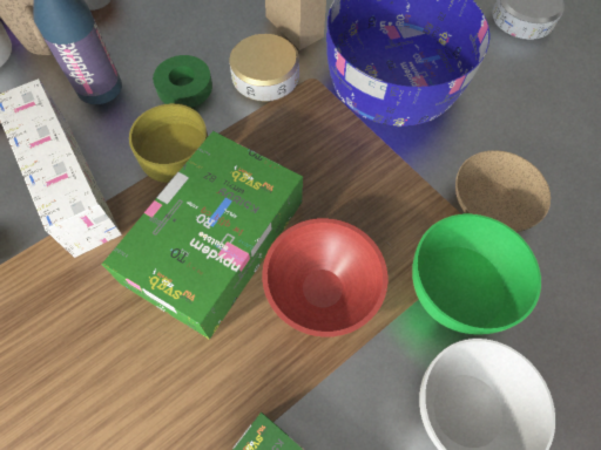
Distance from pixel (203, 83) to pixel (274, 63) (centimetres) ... 8.9 centimetres
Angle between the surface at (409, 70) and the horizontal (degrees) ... 0 degrees
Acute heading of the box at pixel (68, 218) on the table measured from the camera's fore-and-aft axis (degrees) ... 33 degrees
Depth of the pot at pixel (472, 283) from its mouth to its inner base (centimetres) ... 4.7 centimetres
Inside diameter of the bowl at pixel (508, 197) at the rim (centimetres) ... 9.6 centimetres
